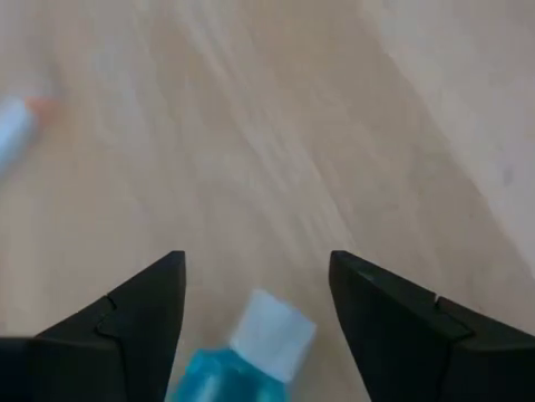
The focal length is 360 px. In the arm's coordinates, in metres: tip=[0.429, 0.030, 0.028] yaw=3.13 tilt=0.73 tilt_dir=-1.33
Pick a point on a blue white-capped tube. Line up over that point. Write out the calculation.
Blue white-capped tube: at (247, 352)
Going straight down, the gripper lands at: (265, 275)
Error right in the image ≈ -0.007 m
Error up in the image ≈ -0.026 m
Image right, in the arm's axes = (cos(yaw), sin(yaw)) = (cos(3.13), sin(3.13)) = (-1.000, 0.012)
Image up, in the arm's axes = (-sin(yaw), cos(yaw)) = (-0.012, -1.000)
Move = error right × image right + error up × image up = -0.007 × (-1.000, 0.012) + (-0.026) × (-0.012, -1.000) = (0.007, 0.026) m
New position = tip + move = (0.429, 0.030) + (0.007, 0.026) = (0.436, 0.056) m
Length of the move = √(0.007² + 0.026²) = 0.027 m
Lined up before moving (within 0.02 m)? 0.027 ≥ 0.02, so no
